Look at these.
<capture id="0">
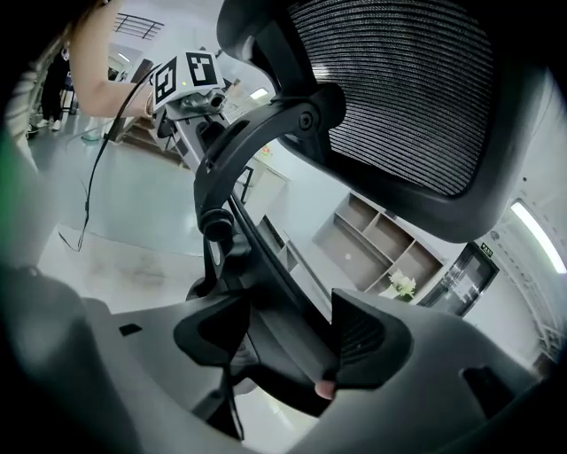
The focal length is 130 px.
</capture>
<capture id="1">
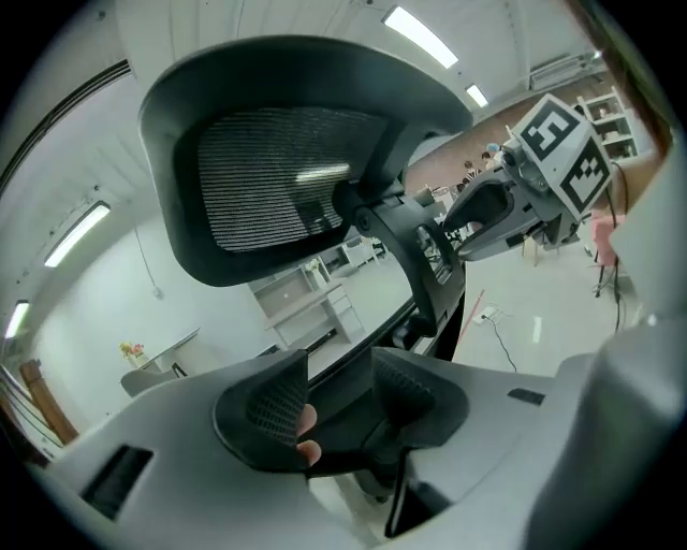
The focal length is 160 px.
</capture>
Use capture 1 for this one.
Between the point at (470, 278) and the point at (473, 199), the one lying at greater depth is the point at (470, 278).
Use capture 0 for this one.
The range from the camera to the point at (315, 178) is 1.45 m.
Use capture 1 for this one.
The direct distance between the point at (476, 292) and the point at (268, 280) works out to 2.34 m.
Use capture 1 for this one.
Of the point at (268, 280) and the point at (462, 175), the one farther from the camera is the point at (462, 175).
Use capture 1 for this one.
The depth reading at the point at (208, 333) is 1.41 m.
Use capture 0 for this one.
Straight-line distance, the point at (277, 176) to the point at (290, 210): 0.44 m.
